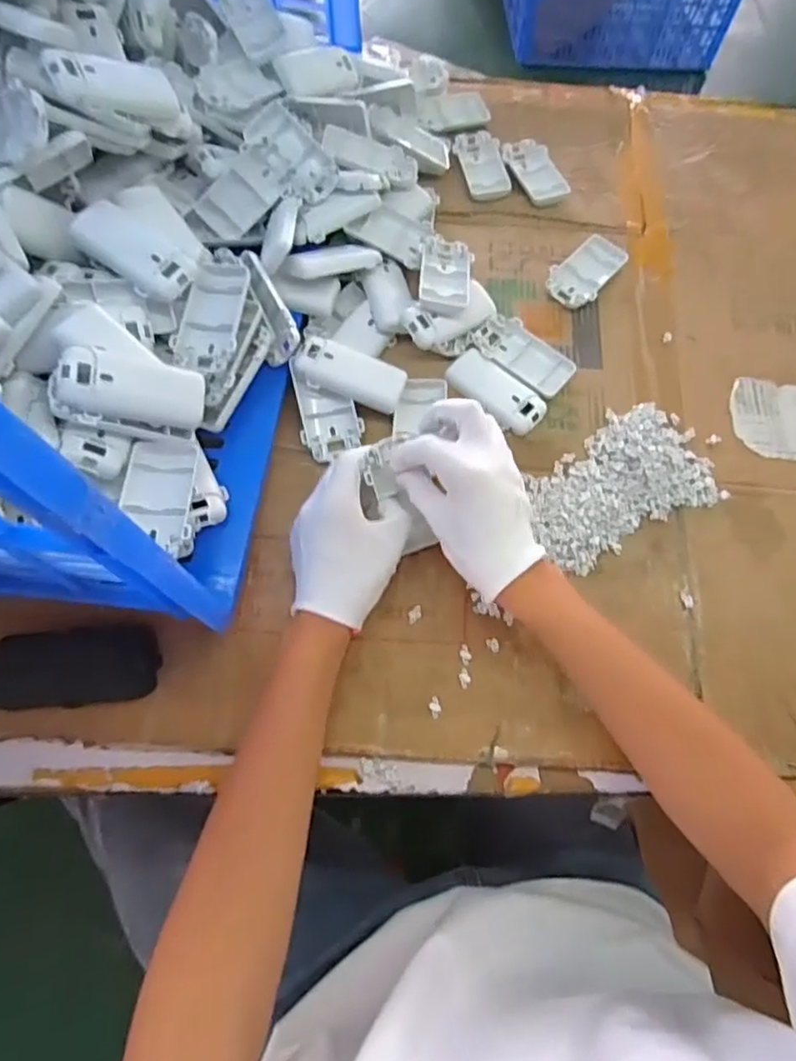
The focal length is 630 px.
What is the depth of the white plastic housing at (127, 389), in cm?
45.5
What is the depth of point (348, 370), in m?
0.54
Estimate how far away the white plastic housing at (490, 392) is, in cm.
57.5
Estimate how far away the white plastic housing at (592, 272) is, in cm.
64.8
